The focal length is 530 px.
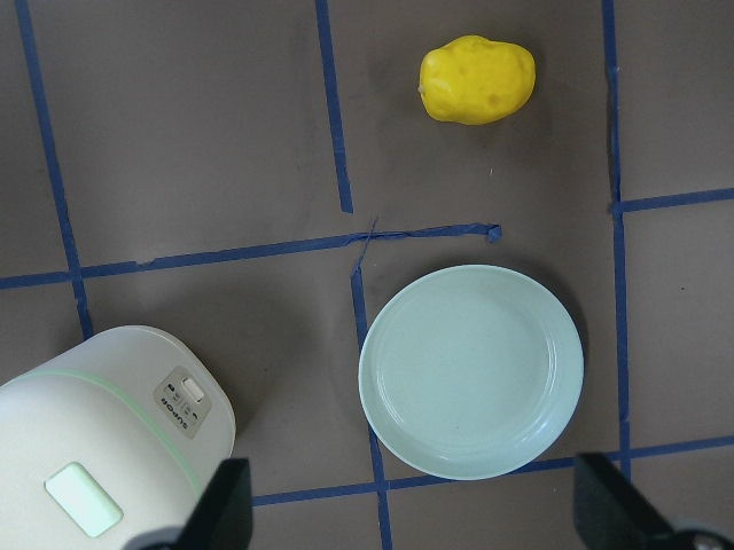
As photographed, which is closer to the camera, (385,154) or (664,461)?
(385,154)

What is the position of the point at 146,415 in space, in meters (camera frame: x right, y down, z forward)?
(-0.143, 0.090, 0.332)

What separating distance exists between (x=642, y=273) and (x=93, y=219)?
484 millimetres

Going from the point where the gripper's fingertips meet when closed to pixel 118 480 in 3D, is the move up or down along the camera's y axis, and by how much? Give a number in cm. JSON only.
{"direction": "down", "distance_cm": 6.1}

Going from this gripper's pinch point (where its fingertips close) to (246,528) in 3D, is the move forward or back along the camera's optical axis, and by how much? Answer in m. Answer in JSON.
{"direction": "back", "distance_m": 0.019}

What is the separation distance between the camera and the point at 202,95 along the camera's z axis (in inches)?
17.27

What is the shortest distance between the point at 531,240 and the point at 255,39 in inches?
11.32

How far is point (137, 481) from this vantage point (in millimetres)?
309

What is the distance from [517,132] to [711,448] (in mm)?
356

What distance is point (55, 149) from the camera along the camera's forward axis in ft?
1.460

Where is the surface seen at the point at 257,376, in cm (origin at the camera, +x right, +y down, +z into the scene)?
(-10.6, 9.6, 48.2)

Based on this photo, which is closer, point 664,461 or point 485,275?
point 485,275

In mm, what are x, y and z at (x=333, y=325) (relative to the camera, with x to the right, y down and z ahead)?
(-37, 49, 476)

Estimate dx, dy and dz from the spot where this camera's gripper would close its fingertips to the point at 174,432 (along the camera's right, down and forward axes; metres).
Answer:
(-0.142, 0.046, 0.189)

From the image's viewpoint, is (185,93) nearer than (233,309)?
Yes

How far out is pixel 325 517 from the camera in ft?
1.667

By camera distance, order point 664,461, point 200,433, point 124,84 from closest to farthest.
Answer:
point 200,433 → point 124,84 → point 664,461

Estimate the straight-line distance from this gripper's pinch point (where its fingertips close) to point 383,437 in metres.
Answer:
0.322

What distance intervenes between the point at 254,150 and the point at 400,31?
0.156 metres

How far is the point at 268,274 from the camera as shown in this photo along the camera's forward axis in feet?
1.529

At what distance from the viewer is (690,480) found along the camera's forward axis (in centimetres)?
51.1

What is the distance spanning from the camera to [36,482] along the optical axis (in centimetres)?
29.9

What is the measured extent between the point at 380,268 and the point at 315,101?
0.498 feet

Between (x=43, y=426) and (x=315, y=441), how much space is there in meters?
0.247

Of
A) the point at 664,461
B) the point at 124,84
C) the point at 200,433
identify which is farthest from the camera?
the point at 664,461

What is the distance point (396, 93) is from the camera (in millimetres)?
441

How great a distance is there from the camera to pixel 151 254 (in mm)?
461
